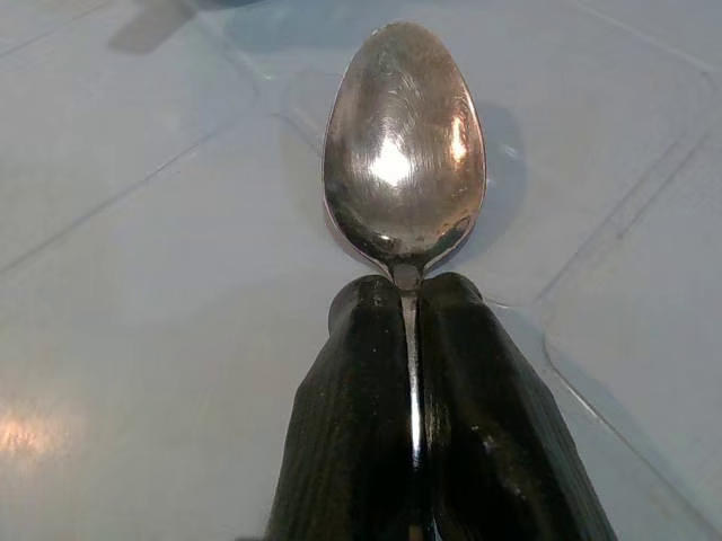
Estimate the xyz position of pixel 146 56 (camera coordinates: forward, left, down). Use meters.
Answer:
(0.162, 0.077, -0.074)

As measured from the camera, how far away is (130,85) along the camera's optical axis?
15.5cm

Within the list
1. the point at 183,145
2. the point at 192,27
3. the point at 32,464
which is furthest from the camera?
the point at 192,27

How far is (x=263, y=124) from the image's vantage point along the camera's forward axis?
14.0 cm

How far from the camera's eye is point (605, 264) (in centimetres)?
11.0

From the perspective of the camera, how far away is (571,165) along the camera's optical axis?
0.406 ft

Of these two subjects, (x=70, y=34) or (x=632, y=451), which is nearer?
(x=632, y=451)

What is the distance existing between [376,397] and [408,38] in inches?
3.48

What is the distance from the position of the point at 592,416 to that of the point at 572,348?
0.048 ft

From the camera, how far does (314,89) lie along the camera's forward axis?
5.75 inches

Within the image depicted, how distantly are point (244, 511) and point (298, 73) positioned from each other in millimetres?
128

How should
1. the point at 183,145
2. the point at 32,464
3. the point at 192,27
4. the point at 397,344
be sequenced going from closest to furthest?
the point at 397,344 → the point at 32,464 → the point at 183,145 → the point at 192,27

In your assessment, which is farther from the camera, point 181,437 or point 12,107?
point 12,107

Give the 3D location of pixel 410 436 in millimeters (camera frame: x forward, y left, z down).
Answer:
(63, -7, 24)

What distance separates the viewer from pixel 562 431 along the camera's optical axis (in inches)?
2.38

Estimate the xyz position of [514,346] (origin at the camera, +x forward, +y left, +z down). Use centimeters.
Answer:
(7.1, -2.4, 1.3)

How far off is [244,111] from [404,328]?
9.8 cm

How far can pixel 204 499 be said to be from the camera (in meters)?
0.088

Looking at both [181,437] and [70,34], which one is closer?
[181,437]

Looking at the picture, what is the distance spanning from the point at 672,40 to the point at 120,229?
0.180m

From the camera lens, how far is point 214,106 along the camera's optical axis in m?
0.146

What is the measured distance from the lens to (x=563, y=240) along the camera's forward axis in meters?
0.113

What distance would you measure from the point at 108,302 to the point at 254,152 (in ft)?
0.186
